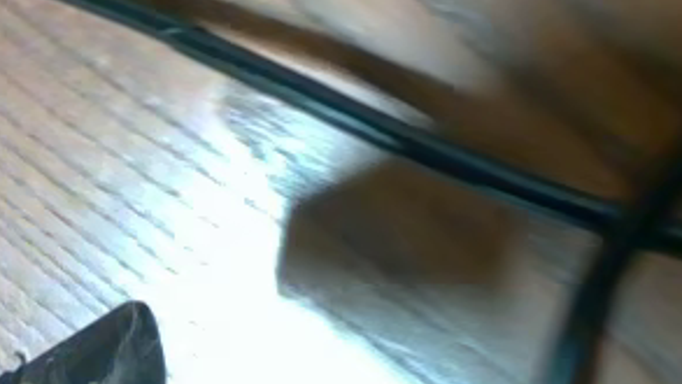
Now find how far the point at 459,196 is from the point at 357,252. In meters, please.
The distance is about 0.018 meters.
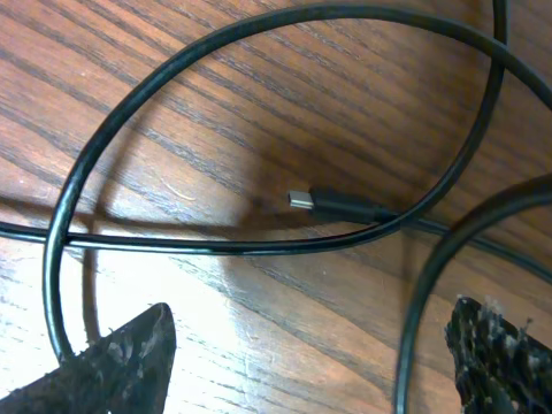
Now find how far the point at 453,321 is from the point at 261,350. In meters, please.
The distance is about 0.067 meters.
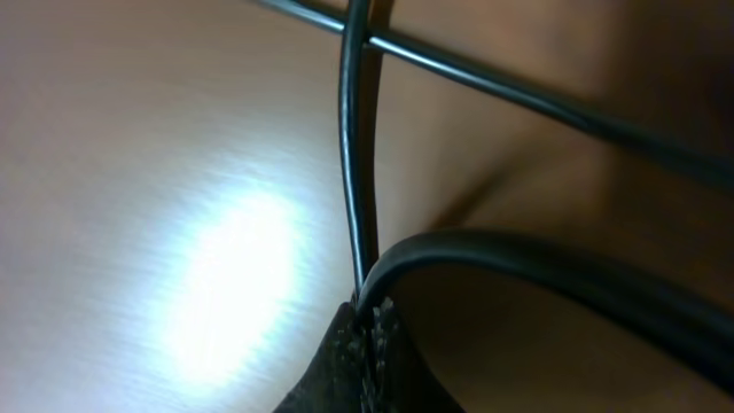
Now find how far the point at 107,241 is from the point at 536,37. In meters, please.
The distance is about 0.116 meters.
